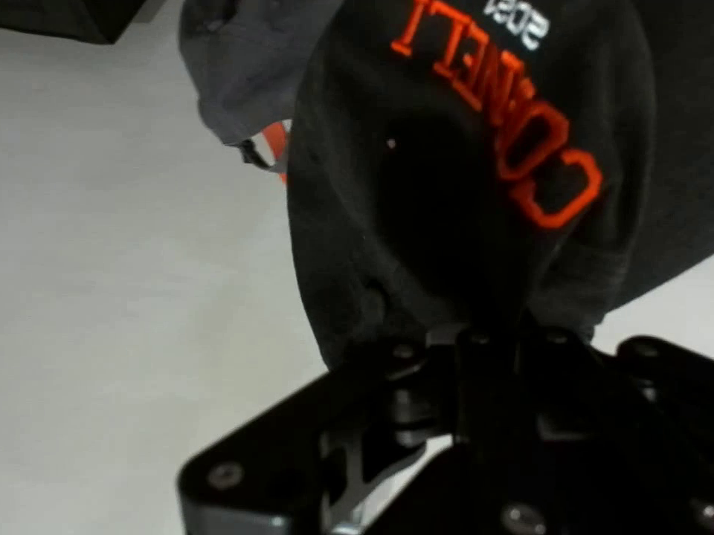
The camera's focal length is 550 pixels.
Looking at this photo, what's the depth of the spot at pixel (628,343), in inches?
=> 4.8
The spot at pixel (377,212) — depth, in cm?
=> 15.3
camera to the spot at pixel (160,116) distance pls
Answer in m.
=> 1.023
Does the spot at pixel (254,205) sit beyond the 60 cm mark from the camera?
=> Yes.
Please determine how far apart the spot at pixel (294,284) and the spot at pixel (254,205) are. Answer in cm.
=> 16.2
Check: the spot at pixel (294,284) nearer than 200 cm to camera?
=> Yes.
